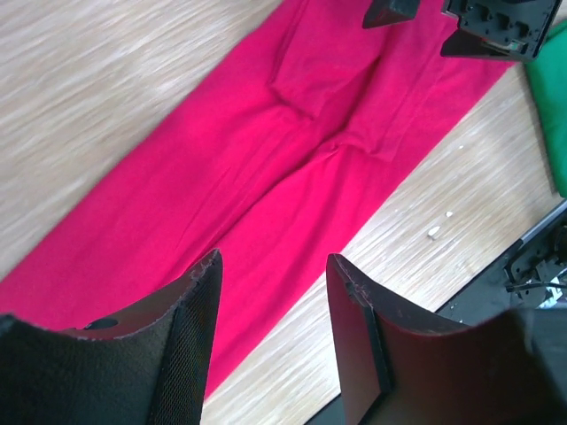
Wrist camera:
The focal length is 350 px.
What's the distance from my viewpoint to point (59, 197) (cm)? Return JSON.
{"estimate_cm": 28.8}
Point (198, 319) is it farther from camera than point (213, 227)? Return JSON.
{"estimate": false}
Camera-to-point (288, 141) range (cm)? Return JSON.
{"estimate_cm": 33.5}
How much further from the camera does point (386, 222) appear to be than point (101, 271) (cm)? Return JSON.
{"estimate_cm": 8.7}
Need depth of point (314, 139) from the camera. Use cm. Return JSON.
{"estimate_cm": 34.6}
What's the as-the-crow-flies distance from point (288, 141) to point (59, 197) (cm)? Return JSON.
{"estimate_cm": 20.5}
Work out how far point (314, 139) is from point (101, 271). Use cm. Return JSON.
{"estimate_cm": 23.3}
